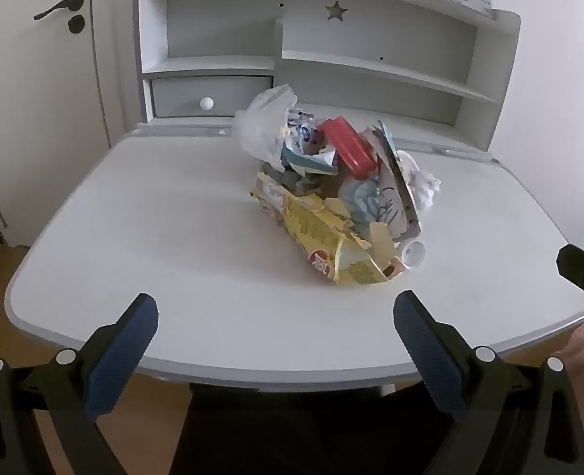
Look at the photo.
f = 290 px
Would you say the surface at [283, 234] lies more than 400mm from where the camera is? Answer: nope
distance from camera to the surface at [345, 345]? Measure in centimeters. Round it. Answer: approximately 21cm
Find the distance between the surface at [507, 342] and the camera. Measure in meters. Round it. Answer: approximately 0.21m
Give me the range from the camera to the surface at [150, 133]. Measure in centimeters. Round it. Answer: approximately 45cm
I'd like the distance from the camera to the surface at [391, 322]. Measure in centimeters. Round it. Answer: approximately 23cm
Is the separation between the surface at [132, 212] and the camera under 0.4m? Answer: yep
